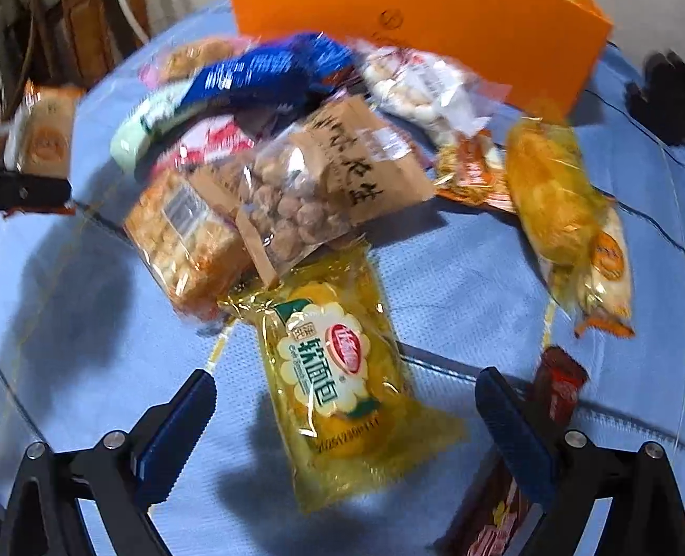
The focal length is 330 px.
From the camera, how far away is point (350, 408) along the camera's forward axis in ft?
0.352

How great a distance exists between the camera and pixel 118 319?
0.162m

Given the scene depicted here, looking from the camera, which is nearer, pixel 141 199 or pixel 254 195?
pixel 254 195

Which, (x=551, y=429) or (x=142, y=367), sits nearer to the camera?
(x=551, y=429)

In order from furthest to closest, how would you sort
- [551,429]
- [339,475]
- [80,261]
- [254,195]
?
[80,261] > [254,195] > [339,475] > [551,429]

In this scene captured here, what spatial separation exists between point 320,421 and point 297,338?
0.032 metres

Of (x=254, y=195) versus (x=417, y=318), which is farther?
(x=417, y=318)

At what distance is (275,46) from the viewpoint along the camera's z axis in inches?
6.36

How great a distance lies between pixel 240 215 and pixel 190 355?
0.261ft

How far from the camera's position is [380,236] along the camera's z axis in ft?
0.577

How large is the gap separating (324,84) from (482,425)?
22.2 cm

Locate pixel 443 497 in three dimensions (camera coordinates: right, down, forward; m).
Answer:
(0.047, 0.104, 0.123)

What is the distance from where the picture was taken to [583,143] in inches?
8.10

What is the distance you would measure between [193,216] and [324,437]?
0.367 feet

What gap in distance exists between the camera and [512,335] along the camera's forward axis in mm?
151

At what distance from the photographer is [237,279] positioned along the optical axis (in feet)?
0.469

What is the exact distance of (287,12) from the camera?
8.71 inches

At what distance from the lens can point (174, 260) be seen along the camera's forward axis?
0.139 metres

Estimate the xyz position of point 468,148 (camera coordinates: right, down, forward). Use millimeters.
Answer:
(80, -83, 185)

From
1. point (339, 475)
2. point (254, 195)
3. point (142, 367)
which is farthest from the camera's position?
point (142, 367)

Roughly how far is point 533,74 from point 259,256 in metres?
0.241

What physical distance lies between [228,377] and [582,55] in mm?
311

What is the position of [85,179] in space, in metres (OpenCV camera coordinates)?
(-0.226, -0.086, 0.208)
